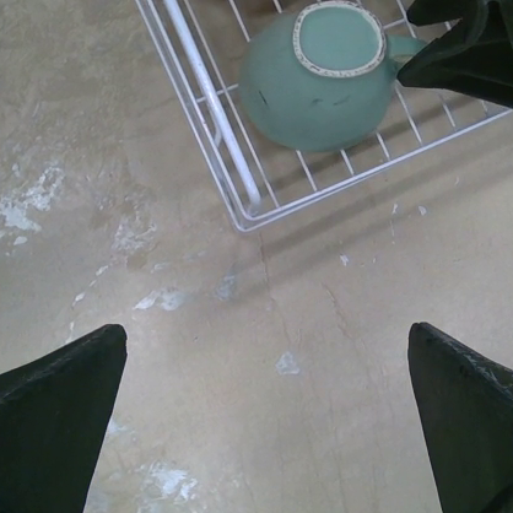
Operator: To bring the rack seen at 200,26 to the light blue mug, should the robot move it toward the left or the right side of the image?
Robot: Right.
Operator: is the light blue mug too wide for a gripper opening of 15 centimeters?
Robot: No.
